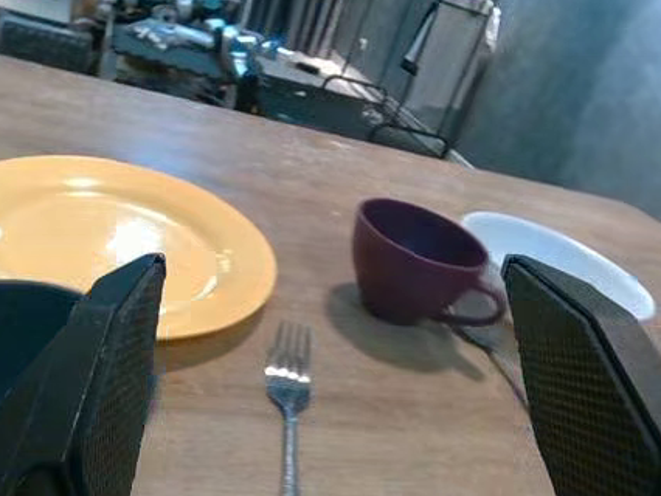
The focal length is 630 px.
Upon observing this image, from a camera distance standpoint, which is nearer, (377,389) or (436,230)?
(377,389)

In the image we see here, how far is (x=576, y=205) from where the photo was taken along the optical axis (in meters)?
0.93

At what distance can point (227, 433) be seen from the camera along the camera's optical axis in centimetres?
29.3

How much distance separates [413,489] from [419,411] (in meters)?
0.06

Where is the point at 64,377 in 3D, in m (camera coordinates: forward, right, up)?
(0.072, -0.031, -0.015)

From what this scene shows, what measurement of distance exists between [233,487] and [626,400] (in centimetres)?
22.1

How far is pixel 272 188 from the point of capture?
576mm

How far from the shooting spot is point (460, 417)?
36.8 cm

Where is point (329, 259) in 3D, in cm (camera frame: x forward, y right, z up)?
(48.5, -0.1, -0.8)

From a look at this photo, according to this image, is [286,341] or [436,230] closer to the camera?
[286,341]

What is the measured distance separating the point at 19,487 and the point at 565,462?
0.227 feet

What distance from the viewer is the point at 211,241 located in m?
0.42

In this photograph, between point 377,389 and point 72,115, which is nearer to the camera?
point 377,389

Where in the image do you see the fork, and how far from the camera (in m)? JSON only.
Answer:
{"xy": [289, 470], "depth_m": 0.287}

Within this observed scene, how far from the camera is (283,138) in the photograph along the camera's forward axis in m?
0.73

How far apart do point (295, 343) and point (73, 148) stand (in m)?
0.28

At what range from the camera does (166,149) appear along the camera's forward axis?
0.57 meters

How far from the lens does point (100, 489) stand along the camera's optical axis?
0.07 meters
